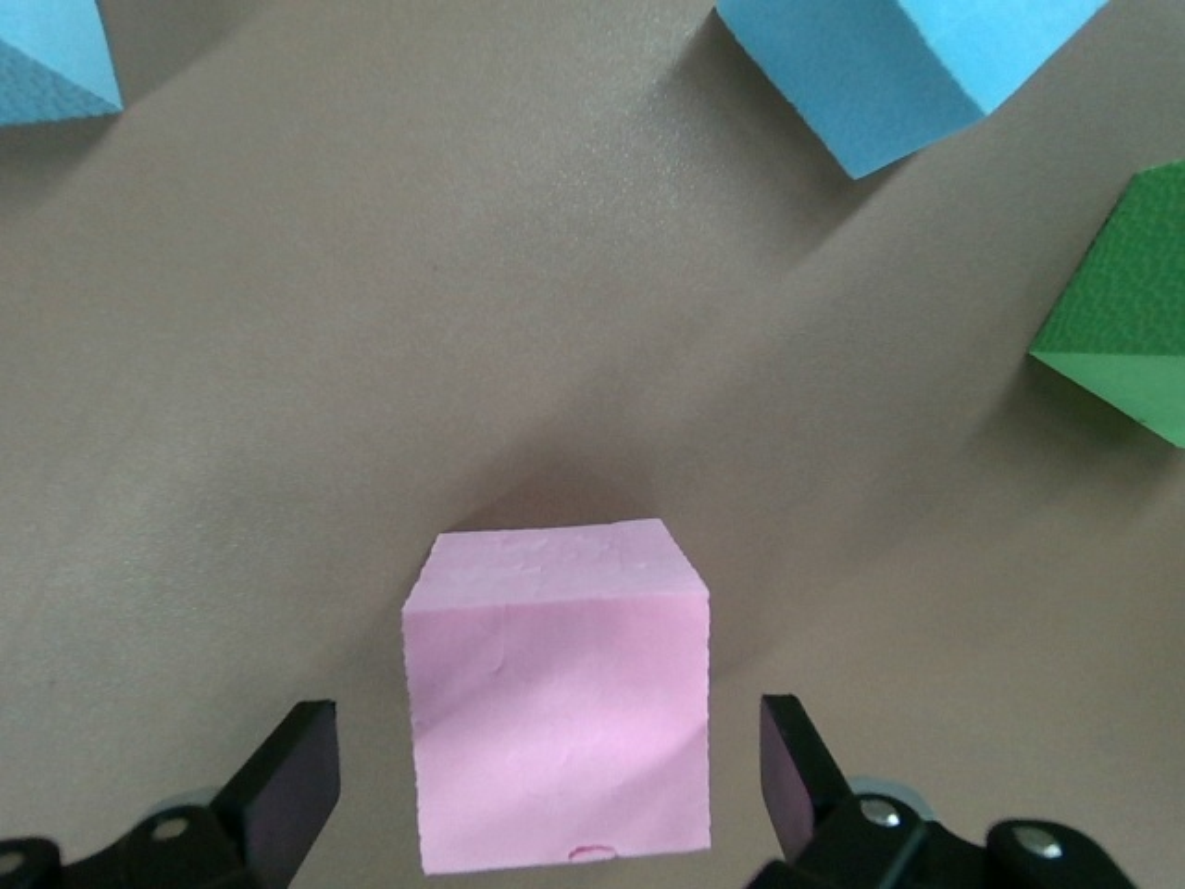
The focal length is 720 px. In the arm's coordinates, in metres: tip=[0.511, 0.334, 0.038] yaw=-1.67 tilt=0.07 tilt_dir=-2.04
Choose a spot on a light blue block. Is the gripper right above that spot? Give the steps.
Light blue block: pixel (885, 75)
Spot straight below the gripper: (549, 708)
Error right in the image ≈ 0.075 m
Error up in the image ≈ 0.139 m
Image right, in the arm's axes = (cos(yaw), sin(yaw)) = (cos(-1.67), sin(-1.67)) = (-0.099, -0.995)
Image up, in the arm's axes = (-sin(yaw), cos(yaw)) = (0.995, -0.099)
Move = error right × image right + error up × image up = 0.075 × (-0.099, -0.995) + 0.139 × (0.995, -0.099) = (0.131, -0.088) m
Goal = tip + move = (0.511, 0.334) + (0.131, -0.088) = (0.642, 0.246) m
Distance to move = √(0.131² + (-0.088)²) = 0.158 m
Lined up (within 0.02 m)? 0.158 ≥ 0.02, so no
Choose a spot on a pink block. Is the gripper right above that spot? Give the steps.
Pink block: pixel (558, 639)
Spot straight below the gripper: (549, 708)
Error right in the image ≈ 0.002 m
Error up in the image ≈ 0.023 m
Image right, in the arm's axes = (cos(yaw), sin(yaw)) = (cos(-1.67), sin(-1.67)) = (-0.099, -0.995)
Image up, in the arm's axes = (-sin(yaw), cos(yaw)) = (0.995, -0.099)
Move = error right × image right + error up × image up = 0.002 × (-0.099, -0.995) + 0.023 × (0.995, -0.099) = (0.023, -0.004) m
Goal = tip + move = (0.511, 0.334) + (0.023, -0.004) = (0.534, 0.330) m
Distance to move = √(0.023² + (-0.004)²) = 0.023 m
Lined up (within 0.02 m)? 0.023 ≥ 0.02, so no
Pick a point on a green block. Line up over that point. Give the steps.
Green block: pixel (1113, 334)
Spot straight below the gripper: (549, 708)
Error right in the image ≈ 0.147 m
Error up in the image ≈ 0.084 m
Image right, in the arm's axes = (cos(yaw), sin(yaw)) = (cos(-1.67), sin(-1.67)) = (-0.099, -0.995)
Image up, in the arm's axes = (-sin(yaw), cos(yaw)) = (0.995, -0.099)
Move = error right × image right + error up × image up = 0.147 × (-0.099, -0.995) + 0.084 × (0.995, -0.099) = (0.069, -0.155) m
Goal = tip + move = (0.511, 0.334) + (0.069, -0.155) = (0.580, 0.179) m
Distance to move = √(0.069² + (-0.155)²) = 0.170 m
Already lined up (within 0.02 m)? 0.170 ≥ 0.02, so no
